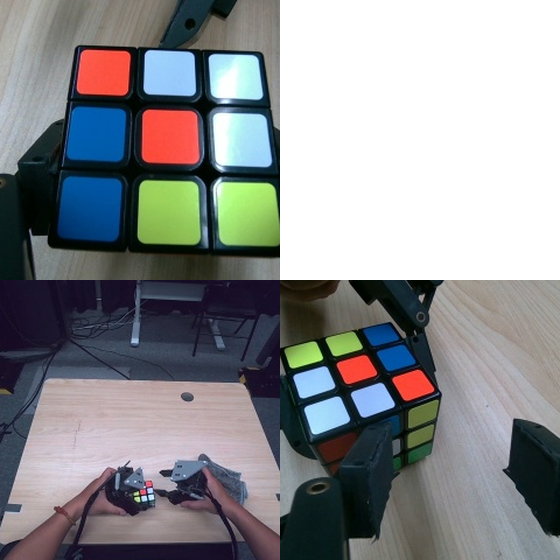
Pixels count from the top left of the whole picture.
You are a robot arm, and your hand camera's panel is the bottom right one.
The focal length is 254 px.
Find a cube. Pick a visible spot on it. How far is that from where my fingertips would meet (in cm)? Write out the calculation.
Where the fingertips would meet: pixel (450, 439), depth ≈ 11.2 cm
Cube: pixel (358, 389), depth ≈ 9.0 cm
Forward = object depth - fingertip depth = 9.0 - 11.2 = -2.2 cm
Right of the fingertips ≈ -3.4 cm
Down from the fingertips ≈ -1.9 cm
Distance = sqrt(forward^2 + right^2 + down^2) = sqrt((-2.2)^2 + (-3.4)^2 + (-1.9)^2) = 4.5 cm
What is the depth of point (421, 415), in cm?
9.6
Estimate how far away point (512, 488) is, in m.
0.15
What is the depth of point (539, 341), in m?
0.23
